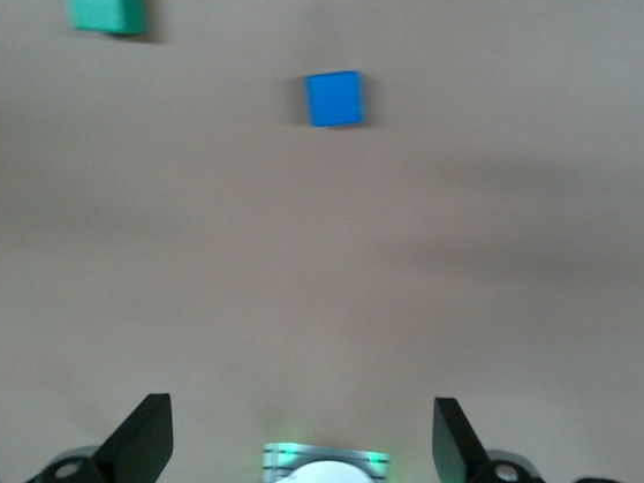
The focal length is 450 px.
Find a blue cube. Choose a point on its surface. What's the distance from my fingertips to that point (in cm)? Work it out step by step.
Where the fingertips would meet: at (307, 407), depth ~ 16.4 cm
Blue cube: at (334, 98), depth ~ 44.1 cm
Ahead = object depth - fingertip depth = 44.1 - 16.4 = 27.7 cm
Right of the fingertips ~ 0.9 cm
Down from the fingertips ~ -20.5 cm
Distance = sqrt(ahead**2 + right**2 + down**2) = sqrt(27.7**2 + 0.9**2 + (-20.5)**2) = 34.5 cm
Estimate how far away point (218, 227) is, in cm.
55.0
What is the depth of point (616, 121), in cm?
48.5
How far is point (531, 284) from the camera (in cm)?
56.8
